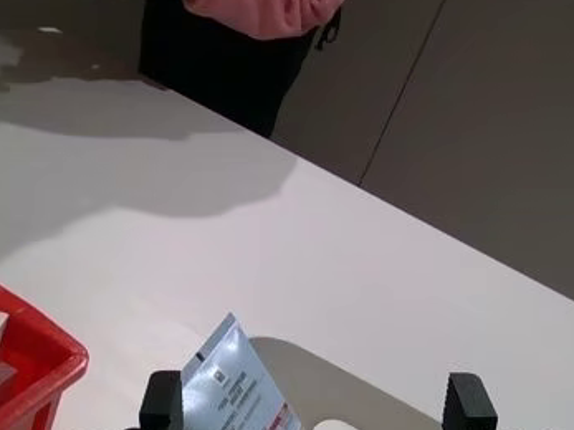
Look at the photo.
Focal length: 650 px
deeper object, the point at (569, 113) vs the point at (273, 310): The point at (569, 113).
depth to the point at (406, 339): 64.2 cm.
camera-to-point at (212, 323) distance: 56.1 cm.
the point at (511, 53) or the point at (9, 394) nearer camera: The point at (9, 394).
